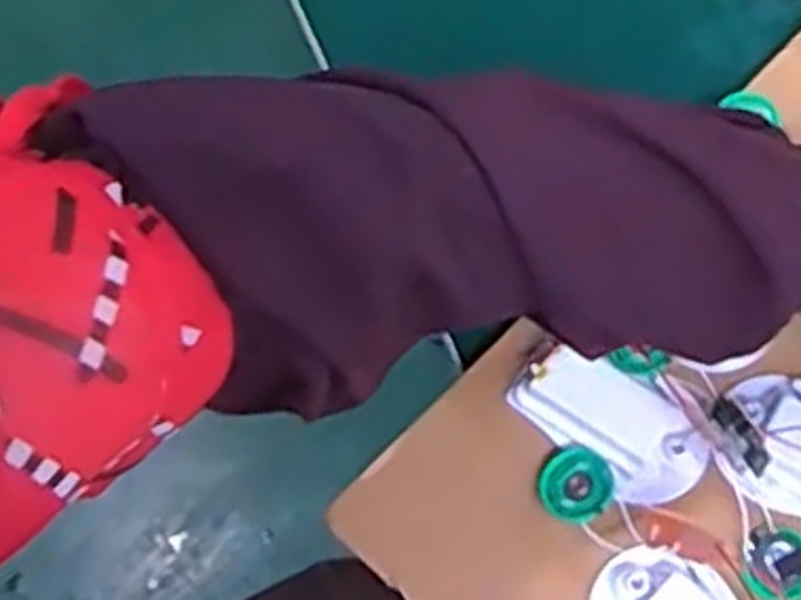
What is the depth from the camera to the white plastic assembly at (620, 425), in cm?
46.7
